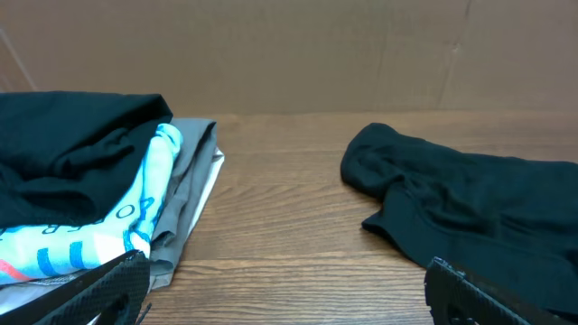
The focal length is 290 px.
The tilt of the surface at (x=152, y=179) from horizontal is 38 degrees.
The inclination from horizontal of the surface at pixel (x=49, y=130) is 4 degrees.
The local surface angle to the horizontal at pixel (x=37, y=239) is 10 degrees.
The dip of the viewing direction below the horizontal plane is 33 degrees.
